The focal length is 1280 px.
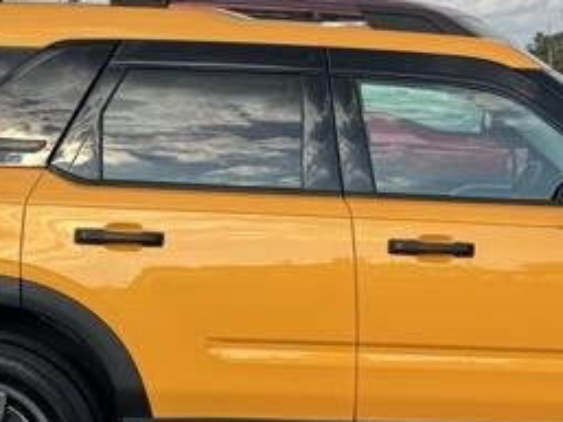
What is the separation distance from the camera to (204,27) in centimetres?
449

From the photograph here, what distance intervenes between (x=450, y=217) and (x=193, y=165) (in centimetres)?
88

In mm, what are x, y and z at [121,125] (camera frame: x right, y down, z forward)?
(-533, -283, 4404)

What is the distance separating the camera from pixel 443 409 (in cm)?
419

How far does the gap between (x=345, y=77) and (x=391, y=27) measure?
1.07 ft

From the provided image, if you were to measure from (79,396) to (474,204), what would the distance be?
1.46 m

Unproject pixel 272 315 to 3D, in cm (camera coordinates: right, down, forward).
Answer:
(-3, 34, 419)

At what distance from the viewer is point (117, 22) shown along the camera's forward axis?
4529mm

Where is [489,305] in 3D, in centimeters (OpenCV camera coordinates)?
(68, 31, 413)

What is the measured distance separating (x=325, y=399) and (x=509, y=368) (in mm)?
620

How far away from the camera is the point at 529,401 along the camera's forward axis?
13.7ft

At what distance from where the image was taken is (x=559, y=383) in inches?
163

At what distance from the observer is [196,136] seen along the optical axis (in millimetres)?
4377

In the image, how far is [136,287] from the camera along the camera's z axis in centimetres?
423

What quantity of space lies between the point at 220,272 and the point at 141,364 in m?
0.41

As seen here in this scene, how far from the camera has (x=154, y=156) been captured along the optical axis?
4.37 meters

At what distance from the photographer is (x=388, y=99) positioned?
4.38 m

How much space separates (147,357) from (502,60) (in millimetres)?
1572
